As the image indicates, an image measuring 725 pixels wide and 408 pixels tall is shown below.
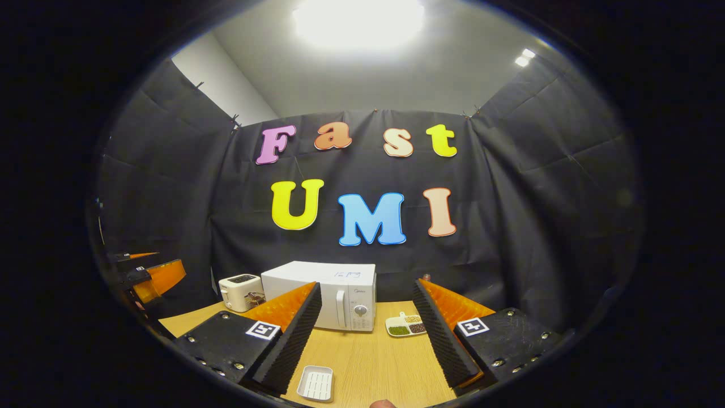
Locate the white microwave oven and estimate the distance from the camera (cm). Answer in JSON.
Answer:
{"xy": [325, 297], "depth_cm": 51.7}

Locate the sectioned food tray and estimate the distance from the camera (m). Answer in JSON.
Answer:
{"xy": [406, 326], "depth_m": 0.513}

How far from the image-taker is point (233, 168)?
100.3 centimetres

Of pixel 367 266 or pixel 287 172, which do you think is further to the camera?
pixel 287 172

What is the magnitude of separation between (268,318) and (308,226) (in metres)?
0.880

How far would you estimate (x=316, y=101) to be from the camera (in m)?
2.160

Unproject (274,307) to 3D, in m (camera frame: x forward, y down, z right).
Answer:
(0.097, 0.078, -0.061)

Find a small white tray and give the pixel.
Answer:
(316, 382)

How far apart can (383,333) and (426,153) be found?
3.476 feet

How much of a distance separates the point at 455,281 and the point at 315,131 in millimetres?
1338

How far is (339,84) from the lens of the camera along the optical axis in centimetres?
187.3

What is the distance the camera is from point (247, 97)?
64.24 inches

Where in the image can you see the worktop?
[374, 362]

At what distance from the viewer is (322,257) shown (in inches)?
35.19

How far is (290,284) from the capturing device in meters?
0.526

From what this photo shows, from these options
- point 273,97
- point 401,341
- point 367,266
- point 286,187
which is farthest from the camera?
point 273,97

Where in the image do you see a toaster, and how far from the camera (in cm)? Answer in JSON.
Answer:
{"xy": [241, 291], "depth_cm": 53.4}

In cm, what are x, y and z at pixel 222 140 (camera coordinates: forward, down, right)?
(102.5, -60.7, -111.5)

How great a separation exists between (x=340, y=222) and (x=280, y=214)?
34.9 centimetres

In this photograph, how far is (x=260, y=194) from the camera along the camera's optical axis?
96.7 cm

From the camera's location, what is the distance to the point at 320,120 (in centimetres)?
110.3

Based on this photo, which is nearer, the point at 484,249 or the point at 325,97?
the point at 484,249
